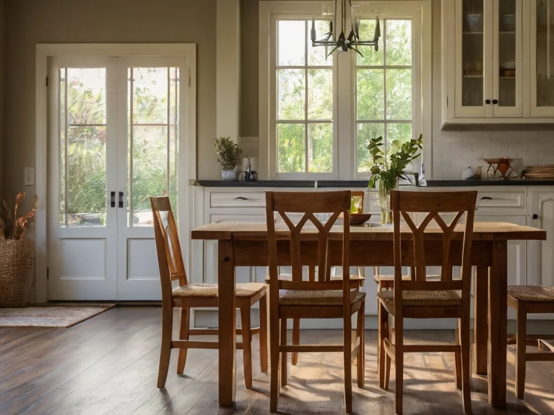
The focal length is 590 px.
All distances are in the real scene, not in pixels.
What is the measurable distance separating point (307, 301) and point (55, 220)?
3.53m

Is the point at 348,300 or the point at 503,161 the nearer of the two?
the point at 348,300

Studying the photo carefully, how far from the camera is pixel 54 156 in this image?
5.41 metres

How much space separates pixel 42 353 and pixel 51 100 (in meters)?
2.63

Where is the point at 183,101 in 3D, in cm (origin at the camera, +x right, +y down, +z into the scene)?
(-80, -93, 526)

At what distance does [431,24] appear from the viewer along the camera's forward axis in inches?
191

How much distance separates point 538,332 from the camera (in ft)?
13.2

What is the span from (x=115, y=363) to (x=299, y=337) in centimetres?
103

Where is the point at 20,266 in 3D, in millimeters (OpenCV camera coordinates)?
(-2121, 497, 5127)

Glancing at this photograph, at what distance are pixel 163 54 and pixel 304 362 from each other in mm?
3163

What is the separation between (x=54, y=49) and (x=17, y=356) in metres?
2.94

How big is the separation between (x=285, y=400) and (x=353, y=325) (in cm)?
167

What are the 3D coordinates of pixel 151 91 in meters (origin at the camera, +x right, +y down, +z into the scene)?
(-1.10, -1.02, 5.35)

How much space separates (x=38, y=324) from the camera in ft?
14.5

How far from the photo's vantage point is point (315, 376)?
3.04m

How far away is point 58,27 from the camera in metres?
5.39

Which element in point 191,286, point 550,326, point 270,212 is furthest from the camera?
point 550,326

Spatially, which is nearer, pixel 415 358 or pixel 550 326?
pixel 415 358

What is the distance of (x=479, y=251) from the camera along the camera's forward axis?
258 cm

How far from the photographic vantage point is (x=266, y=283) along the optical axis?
319 cm

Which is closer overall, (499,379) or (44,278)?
(499,379)

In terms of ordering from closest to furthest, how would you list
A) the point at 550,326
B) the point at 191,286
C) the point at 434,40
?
the point at 191,286
the point at 550,326
the point at 434,40

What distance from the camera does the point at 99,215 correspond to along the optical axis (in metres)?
5.38
